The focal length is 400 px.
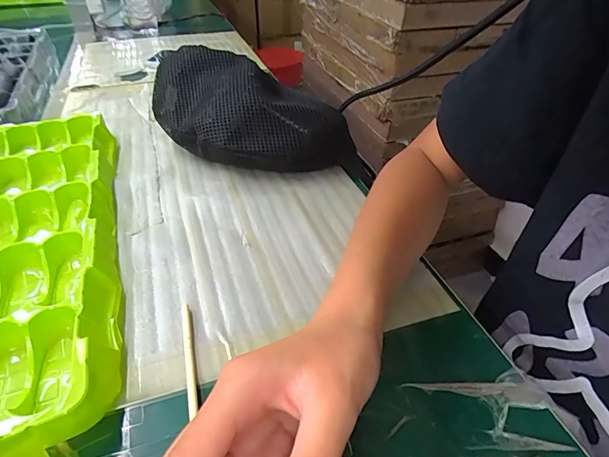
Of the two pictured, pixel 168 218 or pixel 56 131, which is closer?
pixel 168 218

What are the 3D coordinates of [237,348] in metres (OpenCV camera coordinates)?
(-0.044, 0.079, 0.260)

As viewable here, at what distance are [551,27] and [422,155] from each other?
0.414ft

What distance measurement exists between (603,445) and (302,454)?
249 mm

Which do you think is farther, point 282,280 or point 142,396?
point 282,280

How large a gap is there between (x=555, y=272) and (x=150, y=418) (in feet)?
0.875

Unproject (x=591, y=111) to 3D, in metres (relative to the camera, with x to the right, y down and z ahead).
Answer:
(0.157, -0.064, 0.219)

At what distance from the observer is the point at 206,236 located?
34.6 cm

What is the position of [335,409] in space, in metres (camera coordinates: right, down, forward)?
(0.012, 0.068, 0.150)

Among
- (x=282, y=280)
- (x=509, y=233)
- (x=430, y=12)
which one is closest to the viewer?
(x=282, y=280)

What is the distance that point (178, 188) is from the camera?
15.64 inches

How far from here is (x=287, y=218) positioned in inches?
14.27

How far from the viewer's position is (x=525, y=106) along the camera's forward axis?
9.87 inches

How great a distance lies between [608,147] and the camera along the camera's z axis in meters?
0.220

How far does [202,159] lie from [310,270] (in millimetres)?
192

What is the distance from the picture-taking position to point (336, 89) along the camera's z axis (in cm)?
115.7

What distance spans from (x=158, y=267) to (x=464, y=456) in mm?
242

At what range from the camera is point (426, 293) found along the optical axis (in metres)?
0.297

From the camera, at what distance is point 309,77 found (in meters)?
1.316

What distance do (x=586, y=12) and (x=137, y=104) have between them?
1.698 feet

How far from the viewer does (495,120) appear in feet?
0.884

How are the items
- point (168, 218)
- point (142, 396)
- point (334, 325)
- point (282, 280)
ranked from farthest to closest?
1. point (168, 218)
2. point (282, 280)
3. point (142, 396)
4. point (334, 325)

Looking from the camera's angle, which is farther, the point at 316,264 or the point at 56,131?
the point at 56,131
